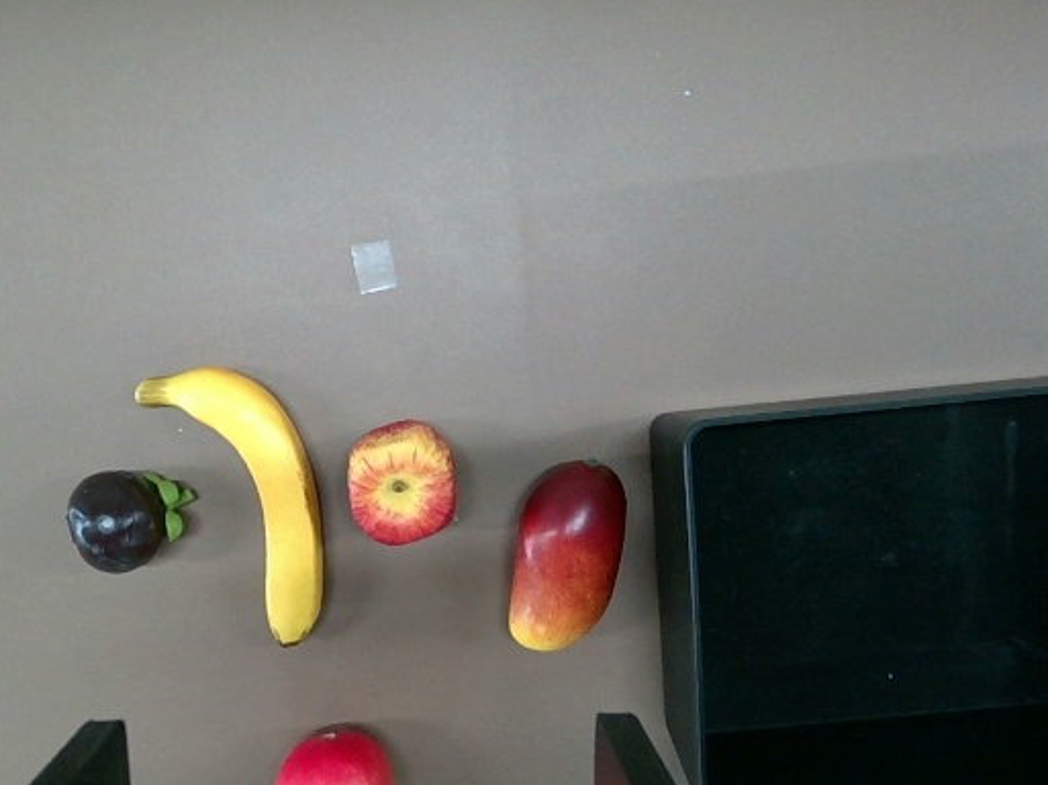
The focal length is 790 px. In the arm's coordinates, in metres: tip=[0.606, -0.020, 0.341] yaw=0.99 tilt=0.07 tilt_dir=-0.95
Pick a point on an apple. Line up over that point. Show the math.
Apple: at (403, 483)
Going straight down, the gripper lands at: (411, 469)
Error right in the image ≈ -0.004 m
Error up in the image ≈ -0.008 m
Image right, in the arm's axes = (cos(yaw), sin(yaw)) = (cos(0.99), sin(0.99)) = (0.549, 0.836)
Image up, in the arm's axes = (-sin(yaw), cos(yaw)) = (-0.836, 0.549)
Move = error right × image right + error up × image up = -0.004 × (0.549, 0.836) + (-0.008) × (-0.836, 0.549) = (0.004, -0.008) m
Goal = tip + move = (0.606, -0.020) + (0.004, -0.008) = (0.610, -0.028) m
Length of the move = √(0.004² + (-0.008)²) = 0.009 m
Lined up already (within 0.02 m)? 0.009 < 0.02, so yes
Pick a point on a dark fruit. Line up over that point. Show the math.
Dark fruit: at (117, 522)
Going straight down, the gripper lands at: (411, 469)
Error right in the image ≈ -0.174 m
Error up in the image ≈ -0.030 m
Image right, in the arm's axes = (cos(yaw), sin(yaw)) = (cos(0.99), sin(0.99)) = (0.549, 0.836)
Image up, in the arm's axes = (-sin(yaw), cos(yaw)) = (-0.836, 0.549)
Move = error right × image right + error up × image up = -0.174 × (0.549, 0.836) + (-0.030) × (-0.836, 0.549) = (-0.070, -0.162) m
Goal = tip + move = (0.606, -0.020) + (-0.070, -0.162) = (0.536, -0.182) m
Length of the move = √((-0.070)² + (-0.162)²) = 0.176 m
Lined up already (within 0.02 m)? 0.176 ≥ 0.02, so no
